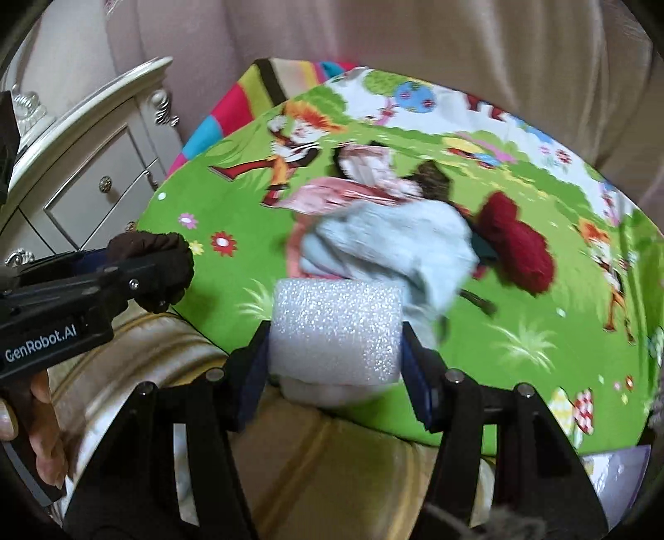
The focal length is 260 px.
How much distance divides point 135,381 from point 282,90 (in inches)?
17.96

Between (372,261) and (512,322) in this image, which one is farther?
(512,322)

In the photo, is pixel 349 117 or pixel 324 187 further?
pixel 349 117

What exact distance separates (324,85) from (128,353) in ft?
1.88

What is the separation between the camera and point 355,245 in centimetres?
17.4

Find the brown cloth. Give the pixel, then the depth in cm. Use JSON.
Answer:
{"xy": [181, 258], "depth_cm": 12.0}

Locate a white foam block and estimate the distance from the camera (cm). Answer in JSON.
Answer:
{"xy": [336, 332], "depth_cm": 10.5}

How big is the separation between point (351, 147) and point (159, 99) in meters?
0.40

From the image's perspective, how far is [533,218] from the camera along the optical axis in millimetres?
305

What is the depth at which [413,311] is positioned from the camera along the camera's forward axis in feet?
0.55

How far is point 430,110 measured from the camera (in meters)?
0.48

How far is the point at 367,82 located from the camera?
50.3cm

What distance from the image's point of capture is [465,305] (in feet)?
0.74

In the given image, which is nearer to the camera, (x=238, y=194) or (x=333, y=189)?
(x=333, y=189)

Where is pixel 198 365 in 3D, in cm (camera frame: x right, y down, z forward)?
(-9.9, 7.7, 15.5)

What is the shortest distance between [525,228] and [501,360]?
14.9cm

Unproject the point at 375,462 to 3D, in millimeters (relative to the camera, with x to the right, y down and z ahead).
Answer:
(25, 127, 121)

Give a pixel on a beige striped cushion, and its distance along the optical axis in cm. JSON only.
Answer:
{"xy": [332, 470], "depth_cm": 10.9}

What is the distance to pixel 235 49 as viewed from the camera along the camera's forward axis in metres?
0.42

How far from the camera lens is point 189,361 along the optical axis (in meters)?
0.15
